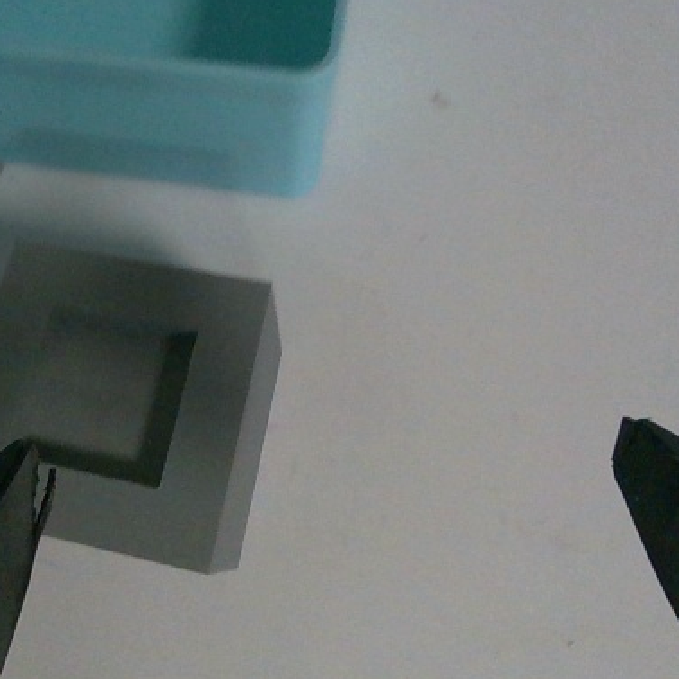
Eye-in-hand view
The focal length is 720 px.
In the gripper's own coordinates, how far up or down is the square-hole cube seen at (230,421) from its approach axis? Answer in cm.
7.3 cm down
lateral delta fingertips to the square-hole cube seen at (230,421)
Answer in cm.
1.1 cm left
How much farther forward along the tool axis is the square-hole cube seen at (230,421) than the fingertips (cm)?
9.0 cm
